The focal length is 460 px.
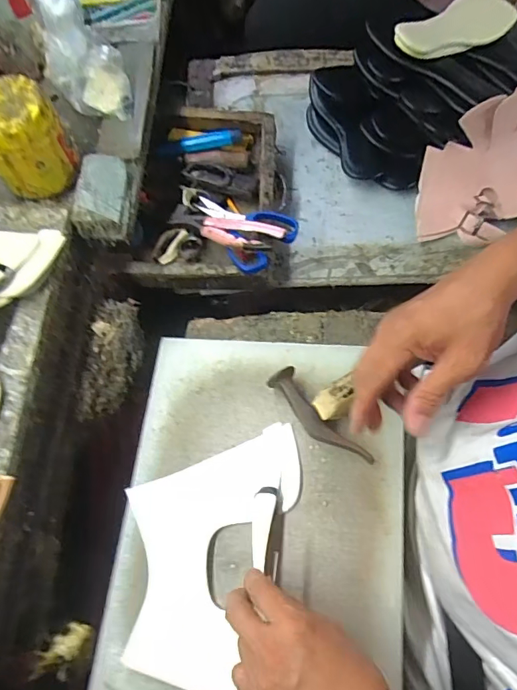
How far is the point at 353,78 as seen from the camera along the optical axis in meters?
0.778

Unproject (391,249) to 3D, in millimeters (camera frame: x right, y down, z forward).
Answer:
(204, -140, 700)

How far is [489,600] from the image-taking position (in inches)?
11.81

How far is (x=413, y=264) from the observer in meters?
0.682

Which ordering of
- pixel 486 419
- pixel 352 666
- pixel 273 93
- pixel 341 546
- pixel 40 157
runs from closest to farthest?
pixel 352 666, pixel 486 419, pixel 341 546, pixel 40 157, pixel 273 93

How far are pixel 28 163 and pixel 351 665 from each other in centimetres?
59.1

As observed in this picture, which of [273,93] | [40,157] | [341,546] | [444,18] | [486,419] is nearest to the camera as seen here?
[486,419]

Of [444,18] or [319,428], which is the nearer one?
[319,428]

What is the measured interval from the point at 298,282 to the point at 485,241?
0.276 m

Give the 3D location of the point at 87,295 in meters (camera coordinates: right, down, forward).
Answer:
(-0.207, -0.057, 0.582)

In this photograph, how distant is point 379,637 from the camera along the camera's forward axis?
39.6 cm

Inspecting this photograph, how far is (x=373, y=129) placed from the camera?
71.5cm

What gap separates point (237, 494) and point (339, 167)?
0.562 meters

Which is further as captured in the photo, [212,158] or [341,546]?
[212,158]

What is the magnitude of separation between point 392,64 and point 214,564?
0.704 metres

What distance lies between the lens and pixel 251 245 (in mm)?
619

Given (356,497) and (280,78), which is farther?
(280,78)

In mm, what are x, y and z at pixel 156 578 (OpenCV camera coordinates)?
(-95, 221, 417)

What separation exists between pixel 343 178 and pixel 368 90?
0.149 meters

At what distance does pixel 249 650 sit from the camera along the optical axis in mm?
325

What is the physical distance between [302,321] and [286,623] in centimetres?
33.4

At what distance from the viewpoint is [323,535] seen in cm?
42.5

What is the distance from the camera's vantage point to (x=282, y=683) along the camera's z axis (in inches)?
12.01
